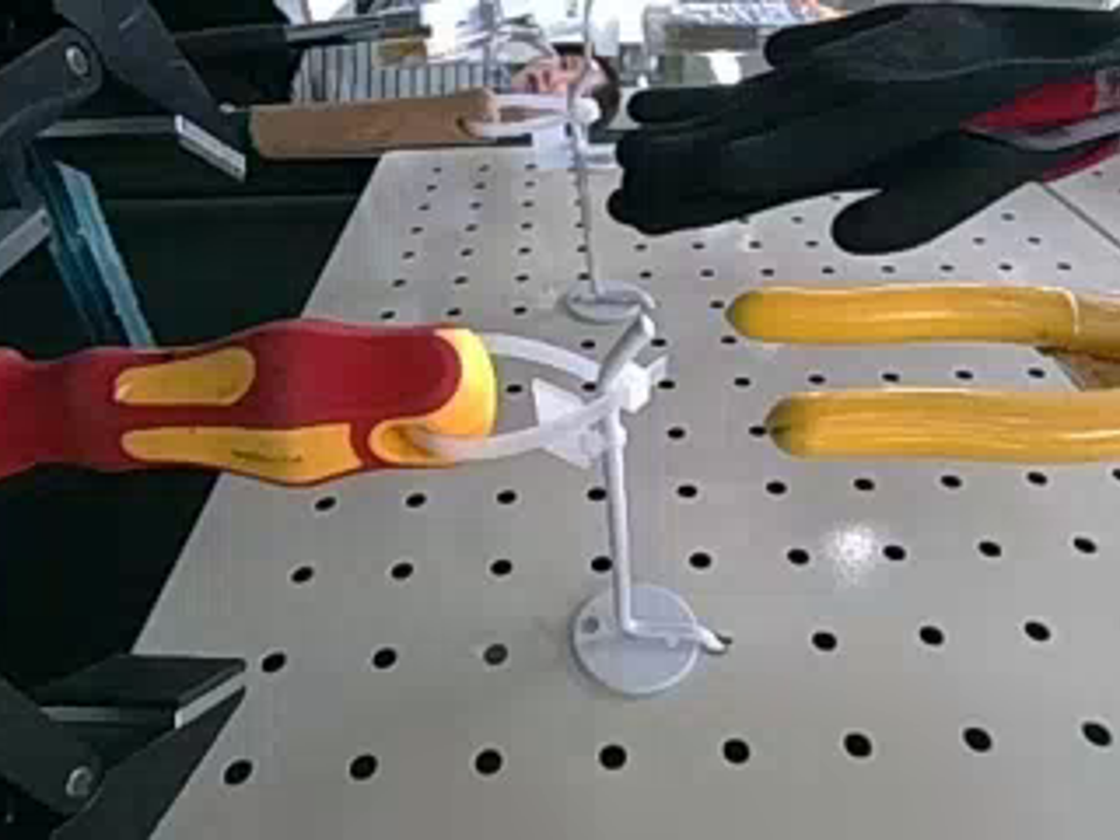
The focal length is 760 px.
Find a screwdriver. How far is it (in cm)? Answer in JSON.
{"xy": [330, 376], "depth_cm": 13.1}
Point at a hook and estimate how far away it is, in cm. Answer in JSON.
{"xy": [621, 509], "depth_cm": 16.7}
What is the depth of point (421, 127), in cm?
27.6
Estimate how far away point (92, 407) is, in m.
0.133
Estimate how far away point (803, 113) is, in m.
0.257
